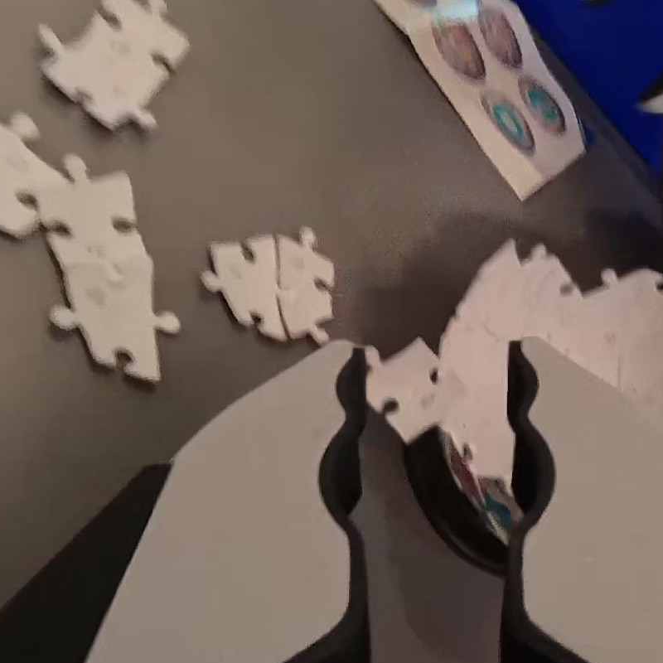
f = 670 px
Depth to the surface at [455, 134], please. [inches] No need to be exact. Tell me briefly. Roughly 14in.
Determine whether the surface at [383, 43] is positioned farther from the camera than the surface at [330, 611]. (yes/no) yes
What distance is there between the surface at [384, 132] and the surface at [455, 134]? [inches] No need to be exact. Tell me briefly. Somewhere around 2in.
